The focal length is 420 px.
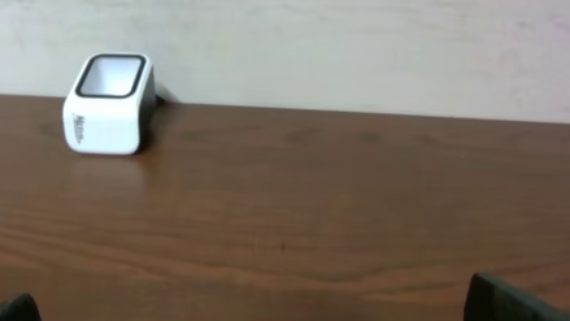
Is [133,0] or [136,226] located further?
[133,0]

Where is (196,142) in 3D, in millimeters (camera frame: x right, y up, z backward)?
(-112, 23, -523)

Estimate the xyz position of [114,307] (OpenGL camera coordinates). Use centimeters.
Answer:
(-12.4, -10.7, -29.4)

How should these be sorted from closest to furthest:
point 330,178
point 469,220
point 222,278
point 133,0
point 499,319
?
point 499,319, point 222,278, point 469,220, point 330,178, point 133,0

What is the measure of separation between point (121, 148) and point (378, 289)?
31.8 centimetres

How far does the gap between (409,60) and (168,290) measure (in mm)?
451

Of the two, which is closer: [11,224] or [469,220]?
[11,224]

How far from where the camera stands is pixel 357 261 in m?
0.358

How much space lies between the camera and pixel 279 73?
607mm

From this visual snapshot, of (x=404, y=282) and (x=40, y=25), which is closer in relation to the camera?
(x=404, y=282)

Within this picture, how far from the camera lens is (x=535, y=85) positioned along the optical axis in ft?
2.019

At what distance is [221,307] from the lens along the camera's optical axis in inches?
11.99

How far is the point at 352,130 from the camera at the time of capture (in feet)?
1.904

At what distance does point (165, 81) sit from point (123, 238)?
1.045 feet

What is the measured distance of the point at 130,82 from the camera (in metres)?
0.494

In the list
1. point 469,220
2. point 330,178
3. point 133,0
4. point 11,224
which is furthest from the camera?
point 133,0

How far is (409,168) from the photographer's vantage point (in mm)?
502

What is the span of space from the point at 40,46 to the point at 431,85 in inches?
22.38

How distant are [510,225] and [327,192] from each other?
0.569ft

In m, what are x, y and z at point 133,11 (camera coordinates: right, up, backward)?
(-0.210, 0.207, -0.566)

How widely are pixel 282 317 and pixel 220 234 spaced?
0.103 m

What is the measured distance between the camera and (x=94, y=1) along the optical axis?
0.559 metres

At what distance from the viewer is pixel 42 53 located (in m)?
0.594
